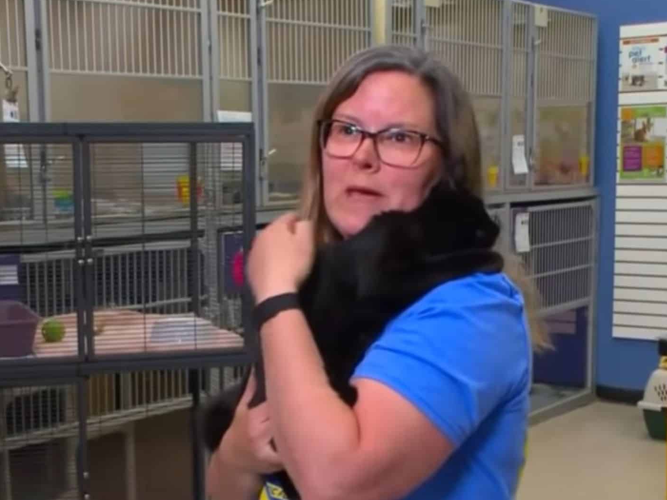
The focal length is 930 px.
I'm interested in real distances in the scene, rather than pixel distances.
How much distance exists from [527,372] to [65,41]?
5.84ft

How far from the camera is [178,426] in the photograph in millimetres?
2577

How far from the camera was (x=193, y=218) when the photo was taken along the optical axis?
7.69 feet

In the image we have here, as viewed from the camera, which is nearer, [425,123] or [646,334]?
[425,123]

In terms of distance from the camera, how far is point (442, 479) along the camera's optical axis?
982 mm

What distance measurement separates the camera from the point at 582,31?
4514 millimetres

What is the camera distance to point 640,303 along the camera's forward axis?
4.60 m

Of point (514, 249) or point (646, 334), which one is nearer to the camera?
point (514, 249)

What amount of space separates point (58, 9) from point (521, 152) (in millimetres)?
2324

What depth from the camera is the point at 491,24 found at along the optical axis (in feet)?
12.8

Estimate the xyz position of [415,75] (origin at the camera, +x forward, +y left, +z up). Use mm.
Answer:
(1073, -94, 201)

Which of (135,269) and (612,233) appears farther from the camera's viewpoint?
(612,233)

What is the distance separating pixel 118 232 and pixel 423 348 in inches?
57.7

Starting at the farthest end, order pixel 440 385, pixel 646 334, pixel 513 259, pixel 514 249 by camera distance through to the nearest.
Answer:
pixel 646 334
pixel 514 249
pixel 513 259
pixel 440 385

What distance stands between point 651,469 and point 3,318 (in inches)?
108

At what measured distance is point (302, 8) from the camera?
300 centimetres

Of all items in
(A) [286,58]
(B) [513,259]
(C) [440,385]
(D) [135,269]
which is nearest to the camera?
(C) [440,385]

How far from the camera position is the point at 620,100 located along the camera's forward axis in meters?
4.62

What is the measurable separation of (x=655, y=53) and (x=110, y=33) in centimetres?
297

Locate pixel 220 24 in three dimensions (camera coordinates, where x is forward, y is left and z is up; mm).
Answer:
(2767, 335, 672)

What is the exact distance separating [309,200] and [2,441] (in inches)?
55.1

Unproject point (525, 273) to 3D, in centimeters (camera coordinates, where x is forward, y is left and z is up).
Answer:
(128, -26, -3)

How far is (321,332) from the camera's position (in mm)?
1052
